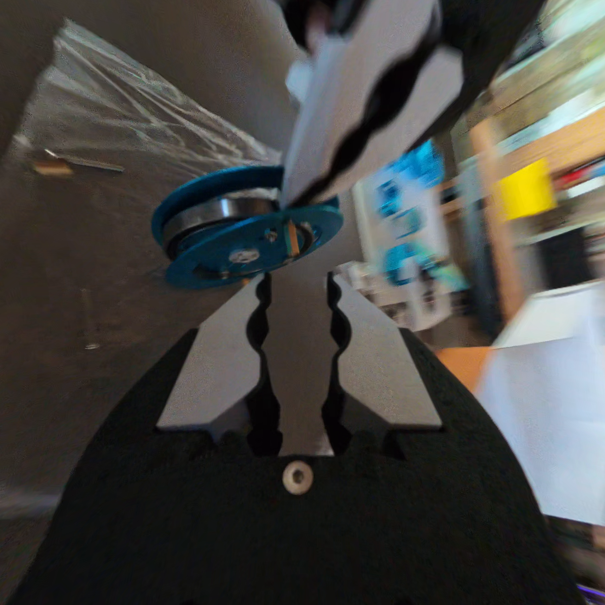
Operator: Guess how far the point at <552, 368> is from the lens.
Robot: It's roughly 0.566 metres from the lens.
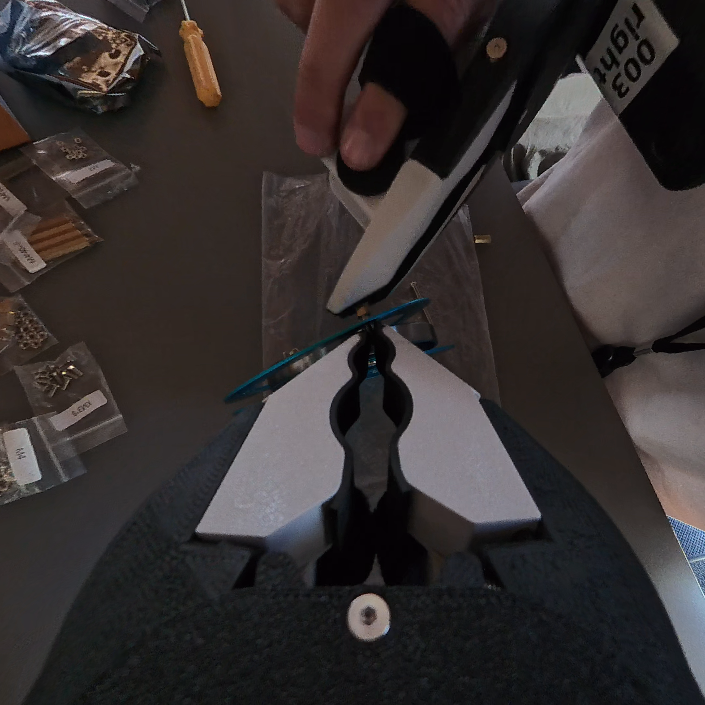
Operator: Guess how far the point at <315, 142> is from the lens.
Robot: It's roughly 0.140 metres from the lens.
